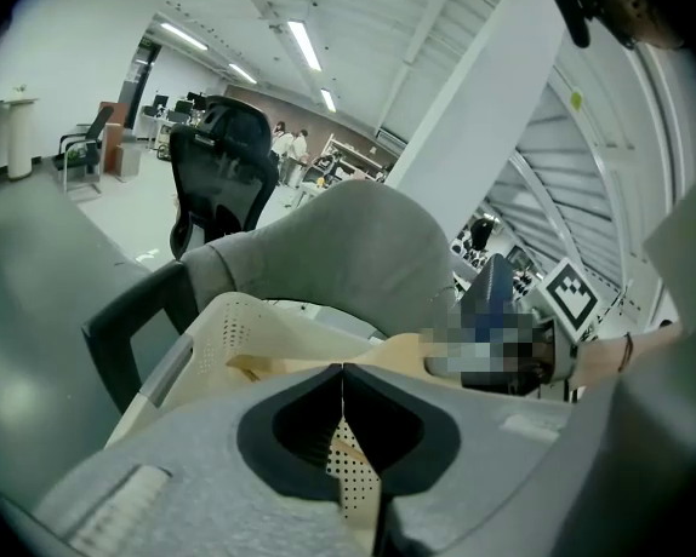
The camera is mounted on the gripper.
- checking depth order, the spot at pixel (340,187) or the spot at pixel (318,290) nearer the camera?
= spot at pixel (340,187)
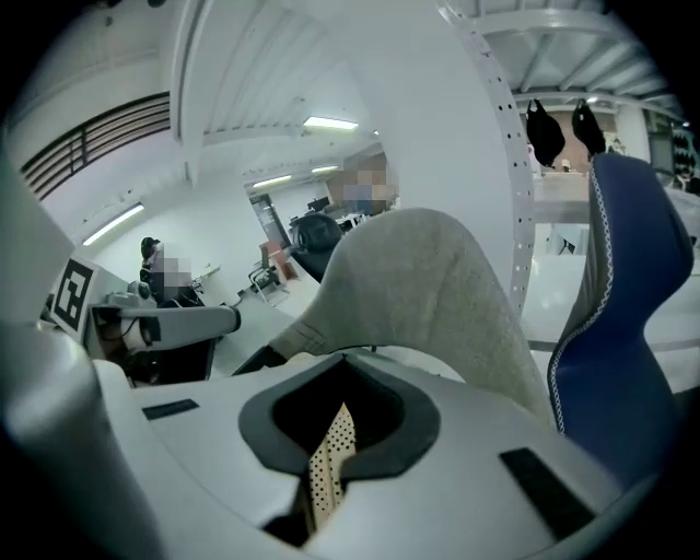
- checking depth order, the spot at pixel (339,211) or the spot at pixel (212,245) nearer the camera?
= spot at pixel (212,245)
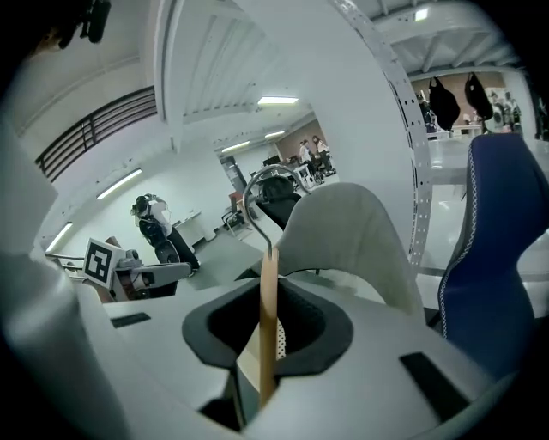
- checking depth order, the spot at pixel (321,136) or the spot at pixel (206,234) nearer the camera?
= spot at pixel (206,234)
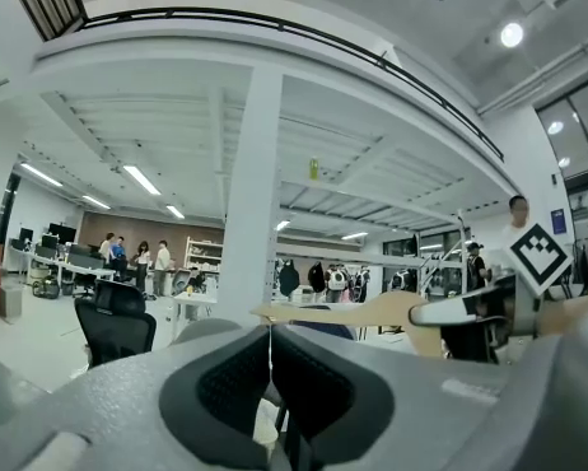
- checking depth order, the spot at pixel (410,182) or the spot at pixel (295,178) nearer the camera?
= spot at pixel (295,178)
